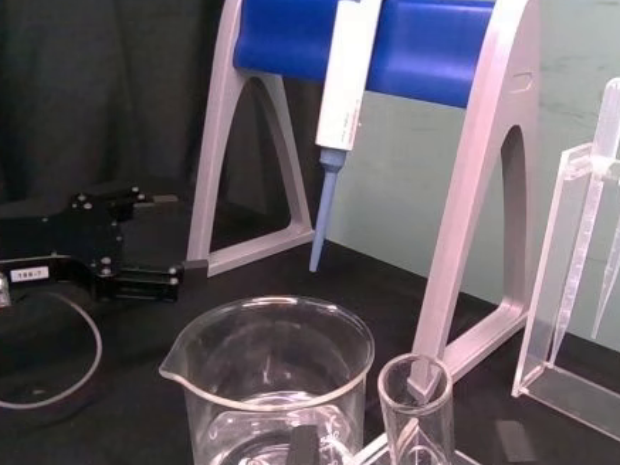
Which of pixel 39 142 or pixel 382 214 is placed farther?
pixel 382 214

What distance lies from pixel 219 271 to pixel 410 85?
0.297 m

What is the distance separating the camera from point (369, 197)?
1.003 meters

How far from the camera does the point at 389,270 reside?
24.30 inches

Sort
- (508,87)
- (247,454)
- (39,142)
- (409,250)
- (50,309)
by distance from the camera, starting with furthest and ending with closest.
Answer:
(409,250) > (39,142) > (50,309) > (508,87) > (247,454)

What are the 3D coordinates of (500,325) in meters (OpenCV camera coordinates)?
(0.170, 0.083, 0.481)

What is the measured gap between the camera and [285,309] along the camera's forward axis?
12.09 inches

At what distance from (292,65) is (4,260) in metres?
0.266

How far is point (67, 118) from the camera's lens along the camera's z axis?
2.650ft

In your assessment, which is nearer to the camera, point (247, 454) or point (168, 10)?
point (247, 454)

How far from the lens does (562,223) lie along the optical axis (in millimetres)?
350

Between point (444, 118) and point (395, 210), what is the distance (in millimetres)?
189

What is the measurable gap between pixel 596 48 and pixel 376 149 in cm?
38.3

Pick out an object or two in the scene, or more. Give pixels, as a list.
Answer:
- tube (416, 452)

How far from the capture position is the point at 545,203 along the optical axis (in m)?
0.775

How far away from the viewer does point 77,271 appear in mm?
383

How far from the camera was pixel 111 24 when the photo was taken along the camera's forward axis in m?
0.800

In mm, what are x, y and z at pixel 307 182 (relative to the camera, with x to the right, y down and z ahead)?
(-3, -89, 1019)
